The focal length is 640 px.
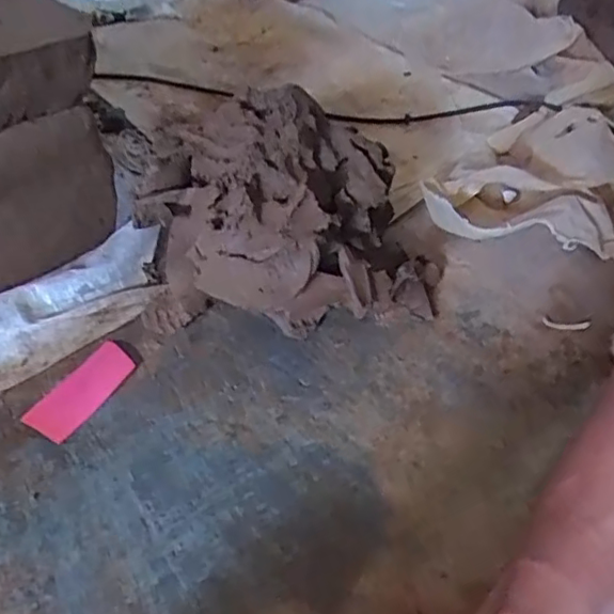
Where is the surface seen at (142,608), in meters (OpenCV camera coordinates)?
(-0.120, 0.221, 0.470)

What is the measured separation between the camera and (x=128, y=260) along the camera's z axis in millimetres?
681

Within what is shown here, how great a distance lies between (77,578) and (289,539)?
0.163 meters

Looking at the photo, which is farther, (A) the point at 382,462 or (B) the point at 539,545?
(A) the point at 382,462

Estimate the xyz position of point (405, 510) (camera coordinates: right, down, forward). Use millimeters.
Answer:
(81, 168, 528)

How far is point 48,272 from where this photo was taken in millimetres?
678

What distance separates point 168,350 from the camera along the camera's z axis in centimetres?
63.0

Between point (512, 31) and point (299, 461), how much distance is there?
80.3 centimetres

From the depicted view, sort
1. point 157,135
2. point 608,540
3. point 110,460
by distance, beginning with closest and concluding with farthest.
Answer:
1. point 608,540
2. point 110,460
3. point 157,135

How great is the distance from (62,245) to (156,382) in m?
0.188

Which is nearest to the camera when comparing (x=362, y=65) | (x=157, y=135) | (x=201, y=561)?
(x=201, y=561)

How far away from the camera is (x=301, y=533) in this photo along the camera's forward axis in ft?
1.688

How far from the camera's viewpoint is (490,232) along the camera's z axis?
661 mm

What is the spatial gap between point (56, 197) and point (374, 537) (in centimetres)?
43.4

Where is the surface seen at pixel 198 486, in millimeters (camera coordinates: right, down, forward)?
(-91, 150, 538)

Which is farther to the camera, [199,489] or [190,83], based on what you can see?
[190,83]

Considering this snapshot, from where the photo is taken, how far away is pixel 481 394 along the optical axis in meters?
0.613

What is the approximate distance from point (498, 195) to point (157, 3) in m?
0.783

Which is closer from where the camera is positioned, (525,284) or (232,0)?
(525,284)

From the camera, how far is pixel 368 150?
634 mm

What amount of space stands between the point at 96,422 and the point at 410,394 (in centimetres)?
28.8

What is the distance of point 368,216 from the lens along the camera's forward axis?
619 millimetres

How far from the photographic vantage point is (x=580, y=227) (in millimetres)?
650
